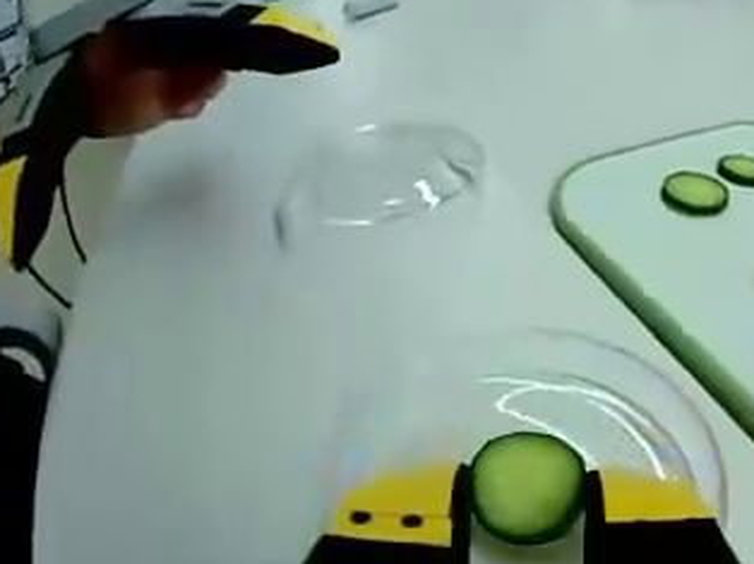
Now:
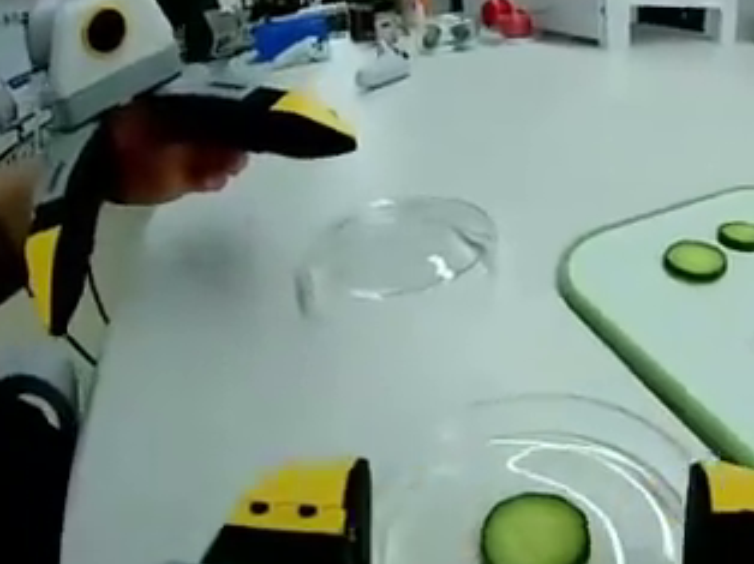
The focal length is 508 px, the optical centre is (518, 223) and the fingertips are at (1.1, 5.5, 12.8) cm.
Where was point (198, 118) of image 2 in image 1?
[173, 39]
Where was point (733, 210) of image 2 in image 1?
[734, 143]
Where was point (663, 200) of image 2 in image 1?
[661, 131]
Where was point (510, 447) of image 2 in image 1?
[500, 386]
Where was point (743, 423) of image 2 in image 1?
[744, 367]
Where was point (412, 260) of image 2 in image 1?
[397, 186]
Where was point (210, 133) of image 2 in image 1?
[185, 53]
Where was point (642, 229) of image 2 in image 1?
[639, 158]
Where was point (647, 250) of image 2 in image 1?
[644, 180]
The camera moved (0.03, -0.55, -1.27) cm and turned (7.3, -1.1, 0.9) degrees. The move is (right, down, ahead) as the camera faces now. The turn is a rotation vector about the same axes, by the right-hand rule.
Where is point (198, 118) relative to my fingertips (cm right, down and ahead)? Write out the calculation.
Same point in image 1: (173, 39)
Lens distortion: too large to triangulate
Estimated depth: about 22.5 cm
Right of the camera: about -16.9 cm
Down from the camera: about -5.5 cm
Offset = (right, down, depth) - fingertips = (-16.9, -5.5, 22.5) - (1.1, 5.5, 12.8) = (-18.0, -11.0, 9.7) cm
Would closing now pinch that exact spot? no
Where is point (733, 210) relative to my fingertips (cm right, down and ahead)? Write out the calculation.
Same point in image 1: (734, 143)
Lens distortion: too large to triangulate
Estimated depth: about 30.1 cm
Right of the camera: about 13.6 cm
Down from the camera: about -0.9 cm
Offset = (right, down, depth) - fingertips = (13.6, -0.9, 30.1) - (1.1, 5.5, 12.8) = (12.5, -6.4, 17.3) cm
Would closing now pinch that exact spot? no
